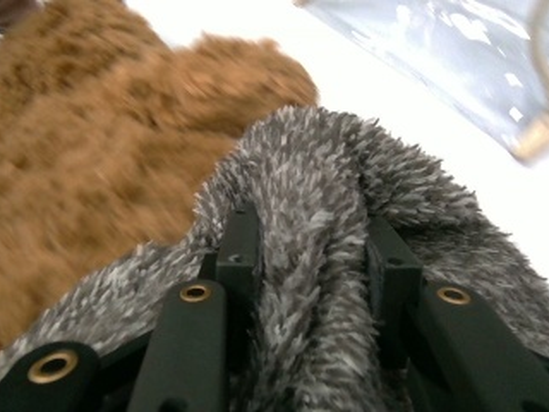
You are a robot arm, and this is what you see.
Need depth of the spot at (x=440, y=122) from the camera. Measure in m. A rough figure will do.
0.25m
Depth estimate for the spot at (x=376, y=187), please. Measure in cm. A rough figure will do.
11cm
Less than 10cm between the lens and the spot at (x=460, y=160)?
Nope
